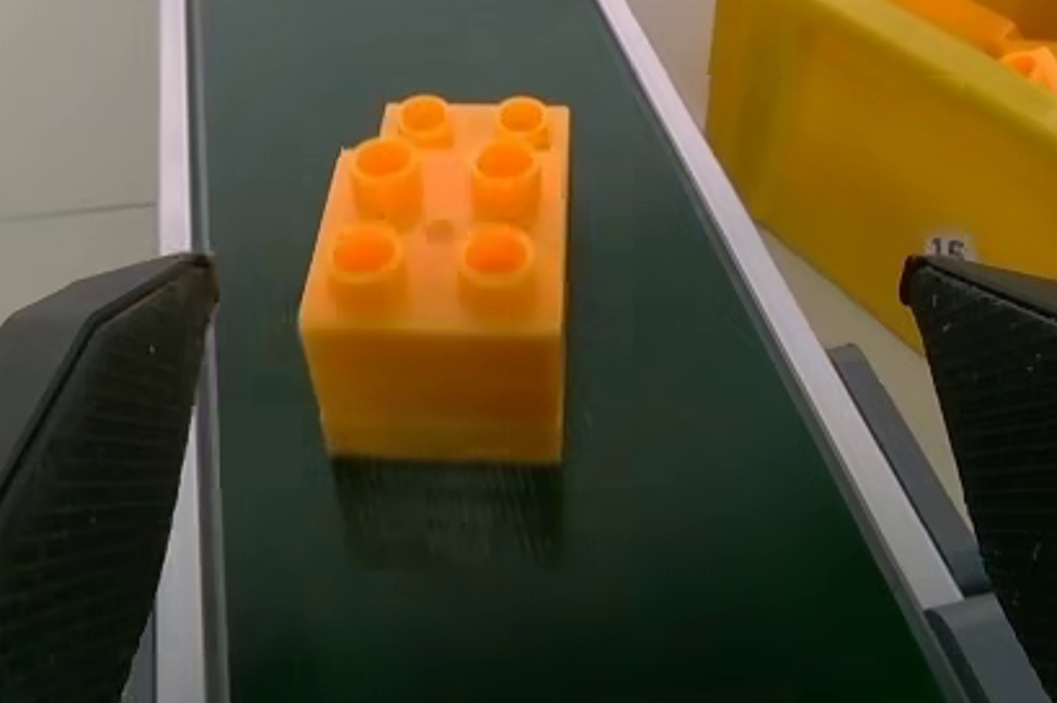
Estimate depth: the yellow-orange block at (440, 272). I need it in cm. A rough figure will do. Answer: 12
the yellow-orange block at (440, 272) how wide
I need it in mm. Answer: 30
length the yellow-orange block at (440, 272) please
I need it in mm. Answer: 48
